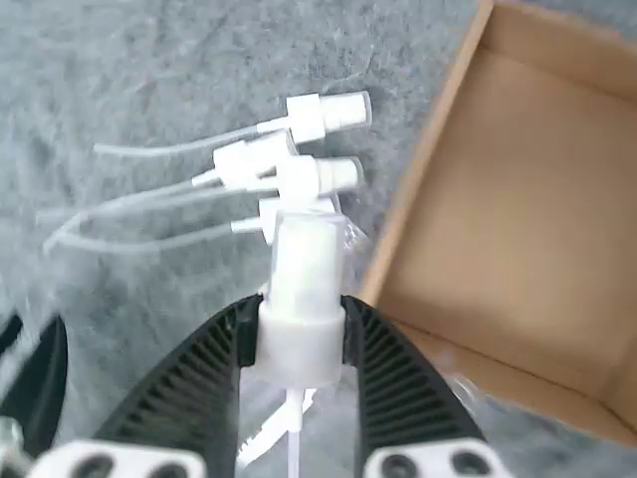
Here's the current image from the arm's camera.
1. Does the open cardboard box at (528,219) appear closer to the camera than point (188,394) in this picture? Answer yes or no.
No.
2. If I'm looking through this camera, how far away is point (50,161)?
Around 26.6 centimeters.
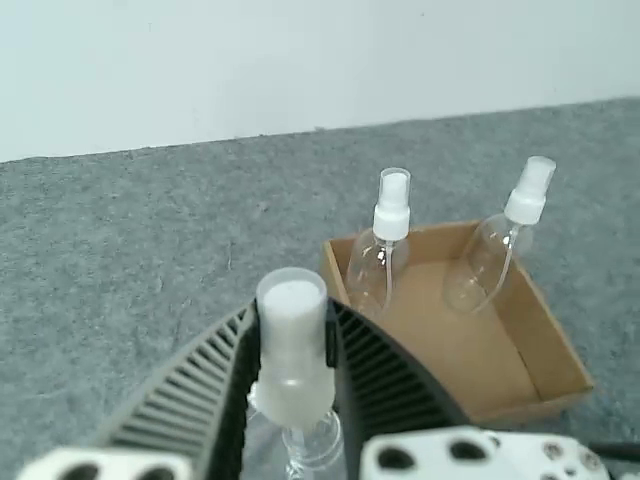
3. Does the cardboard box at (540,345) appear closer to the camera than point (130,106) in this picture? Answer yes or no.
Yes.
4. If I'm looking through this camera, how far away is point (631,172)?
Around 47.1 centimeters.
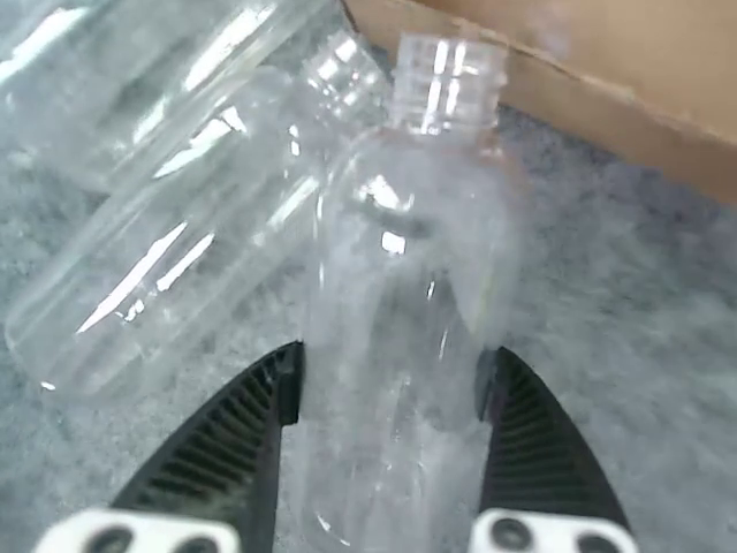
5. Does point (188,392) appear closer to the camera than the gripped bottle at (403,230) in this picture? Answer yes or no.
No.
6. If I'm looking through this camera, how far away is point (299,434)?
Around 14.9 centimeters.
